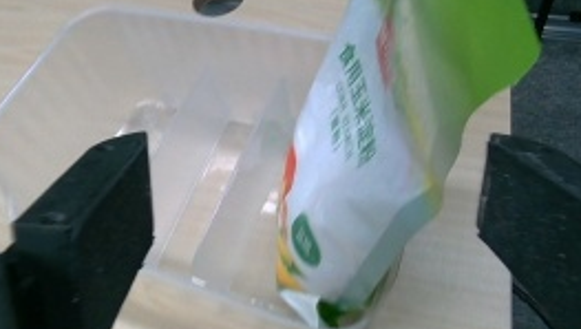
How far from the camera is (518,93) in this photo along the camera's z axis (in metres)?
1.085

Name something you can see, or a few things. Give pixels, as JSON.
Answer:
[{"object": "pouch", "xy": [392, 133]}]

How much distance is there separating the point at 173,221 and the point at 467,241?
185mm

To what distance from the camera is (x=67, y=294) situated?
6.7cm

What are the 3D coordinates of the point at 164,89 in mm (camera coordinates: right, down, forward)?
(-94, -56, 352)

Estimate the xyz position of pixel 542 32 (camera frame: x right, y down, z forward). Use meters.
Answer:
(0.603, -0.318, 1.148)

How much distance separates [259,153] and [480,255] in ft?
0.466

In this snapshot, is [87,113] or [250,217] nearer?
[250,217]

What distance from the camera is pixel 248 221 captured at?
30.6 cm

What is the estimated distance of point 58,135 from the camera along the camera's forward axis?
0.312 m

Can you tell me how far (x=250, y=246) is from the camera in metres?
0.306

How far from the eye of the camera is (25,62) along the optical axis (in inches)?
16.76

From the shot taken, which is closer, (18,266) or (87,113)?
(18,266)

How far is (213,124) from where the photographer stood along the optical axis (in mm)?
334

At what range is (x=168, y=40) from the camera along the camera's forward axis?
1.007 ft

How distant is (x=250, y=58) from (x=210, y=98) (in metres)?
0.044

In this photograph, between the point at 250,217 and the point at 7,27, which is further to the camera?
the point at 7,27

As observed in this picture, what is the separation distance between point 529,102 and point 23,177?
1.053 m
